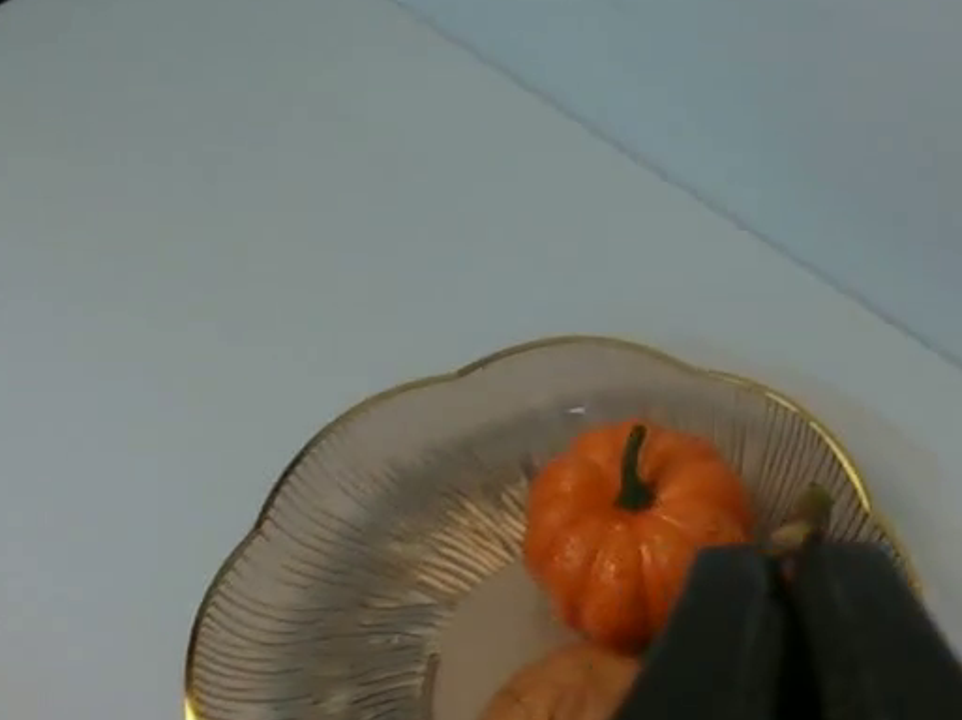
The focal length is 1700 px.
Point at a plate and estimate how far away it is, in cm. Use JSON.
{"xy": [375, 615], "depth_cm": 62.8}
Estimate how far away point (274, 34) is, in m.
0.893
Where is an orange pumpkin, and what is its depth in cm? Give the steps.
Location: (634, 499)
Edges: (552, 601), (704, 441)
Span in the image = √((704 - 552)² + (601 - 441)²) = 221 px
Physical span ≈ 7.9 cm
Distance from the camera = focal length · physical span / span in the image = 1700 · 7.9 / 221 = 60.8 cm
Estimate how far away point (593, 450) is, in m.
0.628
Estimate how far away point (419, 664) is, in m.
0.623
